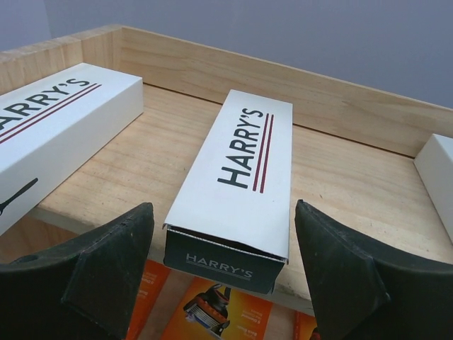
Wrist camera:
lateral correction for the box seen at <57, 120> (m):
left: 0.101
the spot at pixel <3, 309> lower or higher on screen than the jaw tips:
lower
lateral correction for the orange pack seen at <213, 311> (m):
left: 0.014
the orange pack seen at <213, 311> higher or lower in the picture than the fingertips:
lower
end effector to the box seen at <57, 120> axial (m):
0.049
